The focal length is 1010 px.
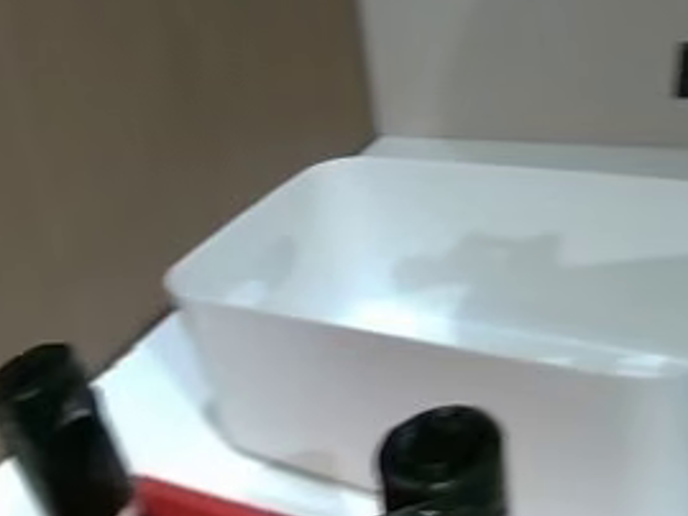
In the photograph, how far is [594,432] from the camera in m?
0.455

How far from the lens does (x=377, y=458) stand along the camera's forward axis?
327mm

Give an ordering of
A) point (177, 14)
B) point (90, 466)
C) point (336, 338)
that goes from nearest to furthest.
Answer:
1. point (90, 466)
2. point (336, 338)
3. point (177, 14)

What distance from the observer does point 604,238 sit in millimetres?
635

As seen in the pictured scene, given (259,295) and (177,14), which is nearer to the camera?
(259,295)

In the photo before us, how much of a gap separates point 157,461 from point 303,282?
155 mm

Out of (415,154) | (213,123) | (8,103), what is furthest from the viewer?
(415,154)

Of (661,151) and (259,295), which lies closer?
(259,295)

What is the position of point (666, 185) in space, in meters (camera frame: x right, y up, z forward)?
(0.188, 0.042, 0.607)

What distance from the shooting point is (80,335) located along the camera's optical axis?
0.684 m

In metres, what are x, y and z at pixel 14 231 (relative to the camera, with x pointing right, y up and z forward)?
(-0.208, 0.017, 0.623)

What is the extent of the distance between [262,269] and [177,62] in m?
0.203

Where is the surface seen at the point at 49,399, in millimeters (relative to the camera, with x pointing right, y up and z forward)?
(-114, -55, 383)

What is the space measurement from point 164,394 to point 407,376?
0.760 ft

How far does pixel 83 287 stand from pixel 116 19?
7.27 inches

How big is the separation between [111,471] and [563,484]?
8.47 inches

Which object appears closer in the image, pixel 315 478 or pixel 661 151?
pixel 315 478

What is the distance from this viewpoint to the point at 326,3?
92.9 centimetres

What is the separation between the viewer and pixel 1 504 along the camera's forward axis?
59.1 cm

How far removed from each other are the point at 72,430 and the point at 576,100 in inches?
26.19

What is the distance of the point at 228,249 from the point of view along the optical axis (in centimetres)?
60.6

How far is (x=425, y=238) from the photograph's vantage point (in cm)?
68.5

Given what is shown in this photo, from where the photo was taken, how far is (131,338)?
2.402 ft
